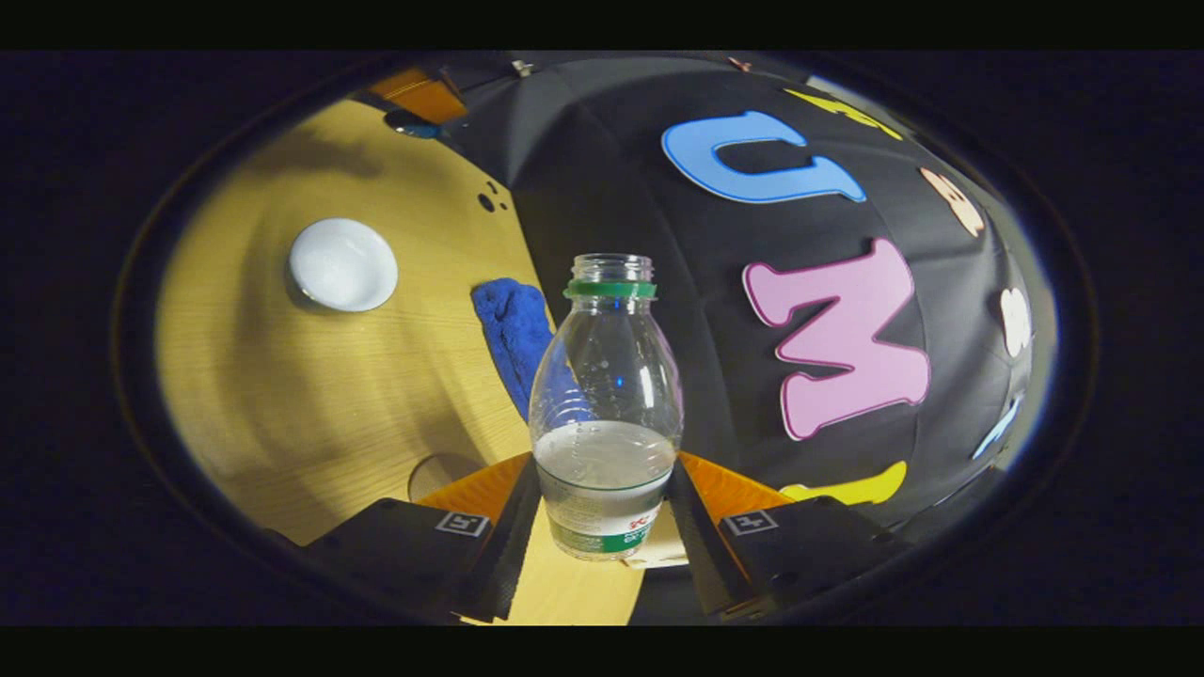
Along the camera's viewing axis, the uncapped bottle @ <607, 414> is 99 millimeters out.
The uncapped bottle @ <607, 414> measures 58 millimeters across.
